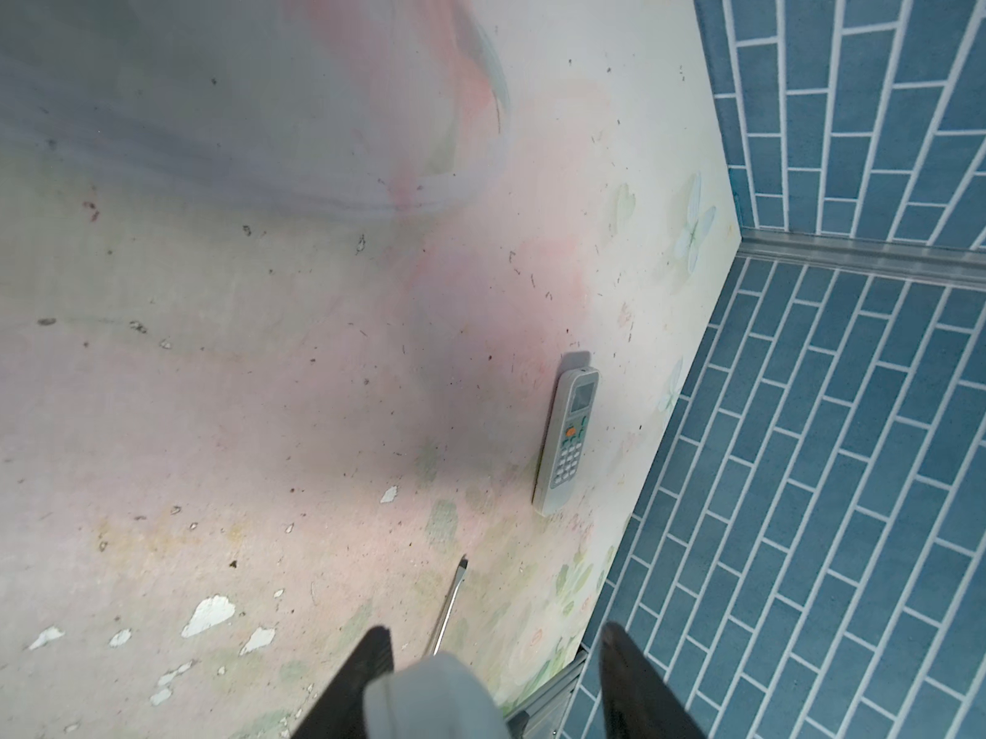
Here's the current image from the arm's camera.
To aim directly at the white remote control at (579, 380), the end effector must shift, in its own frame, down.
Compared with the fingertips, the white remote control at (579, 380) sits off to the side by 8.0 cm right.
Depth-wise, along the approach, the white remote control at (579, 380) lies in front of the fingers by 26.9 cm.
